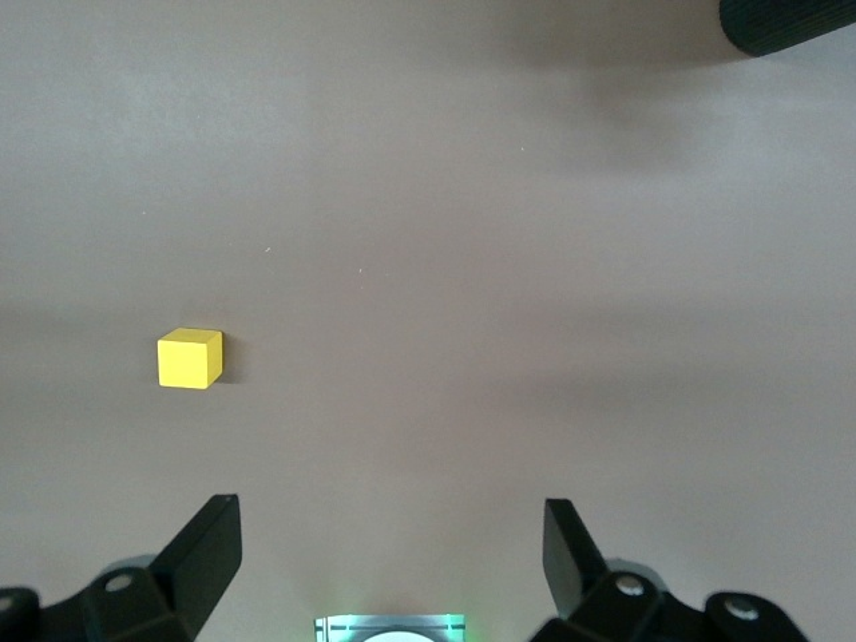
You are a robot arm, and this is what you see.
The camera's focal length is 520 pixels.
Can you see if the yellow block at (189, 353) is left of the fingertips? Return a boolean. True
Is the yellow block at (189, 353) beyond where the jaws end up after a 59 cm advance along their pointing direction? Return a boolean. False
